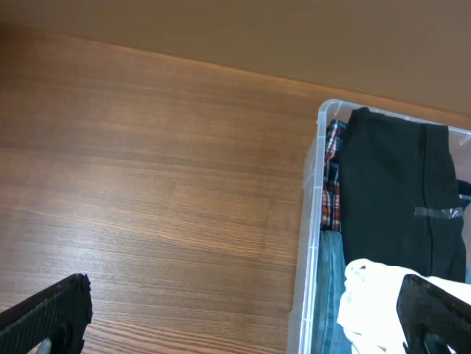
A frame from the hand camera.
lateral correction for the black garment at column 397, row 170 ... 21.3 cm to the right.
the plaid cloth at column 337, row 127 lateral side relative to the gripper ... Right.
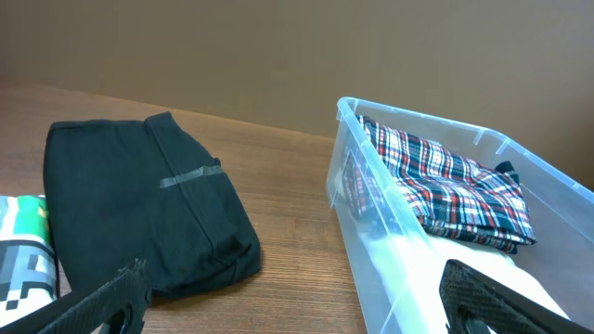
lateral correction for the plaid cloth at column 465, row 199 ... 19.3 cm to the right.
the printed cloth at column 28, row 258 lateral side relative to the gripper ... Left.
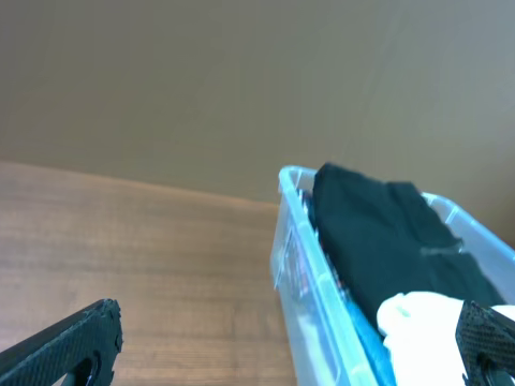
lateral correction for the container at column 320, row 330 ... 2.3 cm to the right.
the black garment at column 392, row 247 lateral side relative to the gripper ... Right.
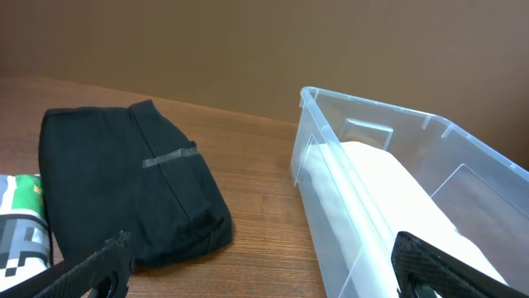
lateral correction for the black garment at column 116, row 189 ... 15.4 cm to the left.
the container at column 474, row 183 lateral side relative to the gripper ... Right.
